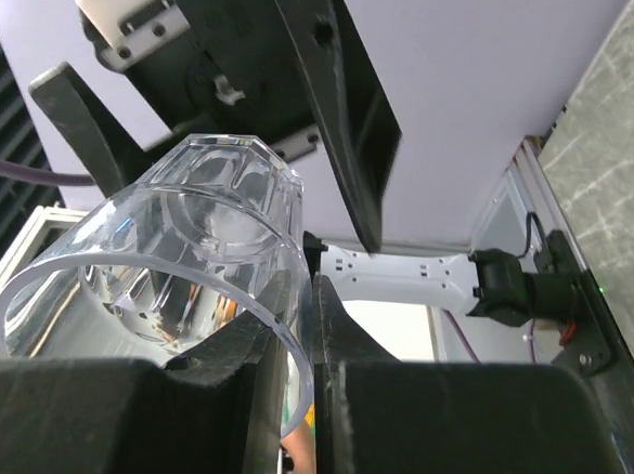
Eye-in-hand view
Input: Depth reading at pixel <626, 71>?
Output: Pixel <626, 71> is at a depth of 50 centimeters.
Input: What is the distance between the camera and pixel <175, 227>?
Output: Relative to the camera, pixel <175, 227> sits at a depth of 10 centimeters.
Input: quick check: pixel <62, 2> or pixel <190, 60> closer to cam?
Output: Of pixel <62, 2> and pixel <190, 60>, the camera is closer to pixel <190, 60>.
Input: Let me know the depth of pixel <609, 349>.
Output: Pixel <609, 349> is at a depth of 49 centimeters.
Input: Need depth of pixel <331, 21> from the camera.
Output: The distance between the lens and pixel <331, 21> is 15 centimeters.
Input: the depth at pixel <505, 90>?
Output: The scene depth at pixel <505, 90> is 66 centimeters.
